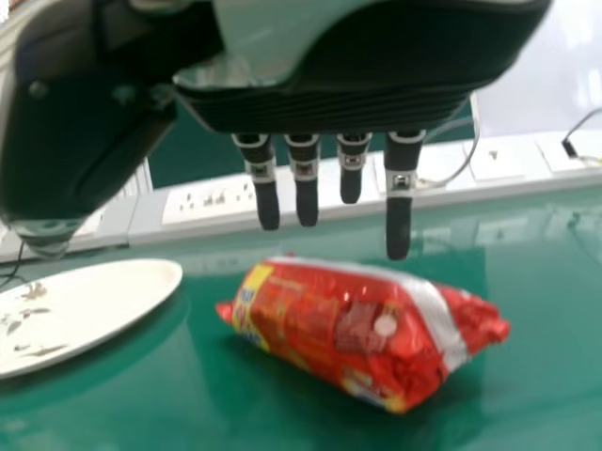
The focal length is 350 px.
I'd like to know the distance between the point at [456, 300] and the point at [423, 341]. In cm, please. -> Around 2.5cm.
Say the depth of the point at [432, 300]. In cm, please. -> Depth: 13.5cm.
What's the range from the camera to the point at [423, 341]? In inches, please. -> About 4.9in.
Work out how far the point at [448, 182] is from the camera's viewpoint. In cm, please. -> Maybe 46.0cm.
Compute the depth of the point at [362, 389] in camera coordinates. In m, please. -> Its depth is about 0.128m.
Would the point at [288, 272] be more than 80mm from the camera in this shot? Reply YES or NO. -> YES
